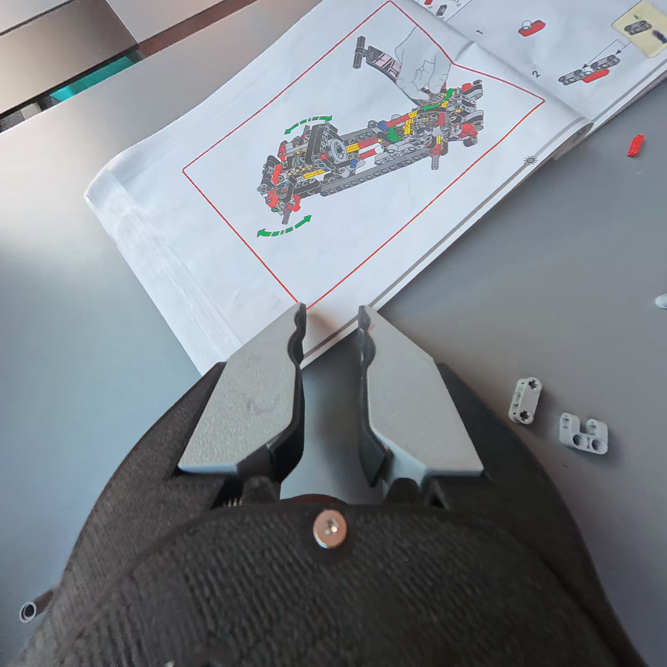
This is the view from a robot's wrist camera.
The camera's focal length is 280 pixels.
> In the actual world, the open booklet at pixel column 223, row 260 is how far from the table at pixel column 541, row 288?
184 mm
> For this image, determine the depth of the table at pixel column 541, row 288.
158 mm
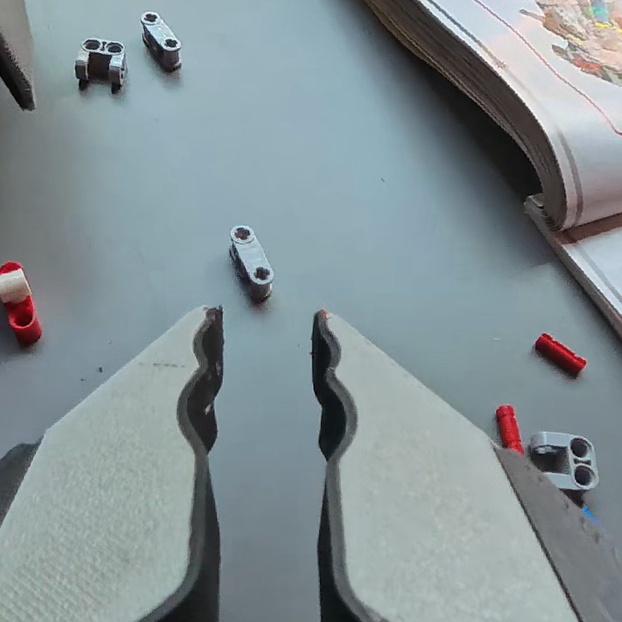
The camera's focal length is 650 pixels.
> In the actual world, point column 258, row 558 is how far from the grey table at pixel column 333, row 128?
158 mm
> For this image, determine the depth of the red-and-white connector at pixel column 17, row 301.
177 mm
